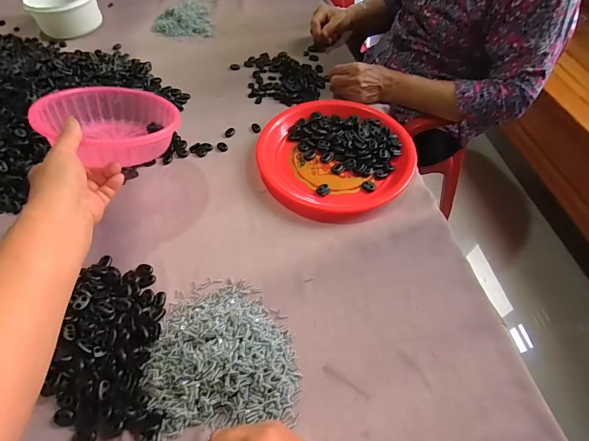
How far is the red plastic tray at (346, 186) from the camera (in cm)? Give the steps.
Endpoints: (256, 161), (417, 161)
Real size: about 27.0 cm
Size in the image = 417 - 256 = 161 px
Focal length: about 340 px
Depth = focal length * real size / size in the image = 340 * 27.0 / 161 = 57.0 cm
